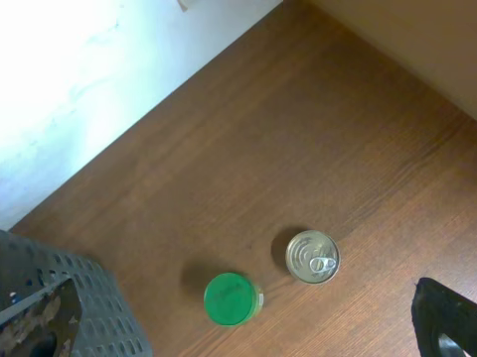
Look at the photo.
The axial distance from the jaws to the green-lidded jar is 240 millimeters.
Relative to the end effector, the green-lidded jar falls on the left.
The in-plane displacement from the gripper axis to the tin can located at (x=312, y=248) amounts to 89 millimeters right and 213 millimeters down.
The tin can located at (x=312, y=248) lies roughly 383 millimeters from the fingertips.
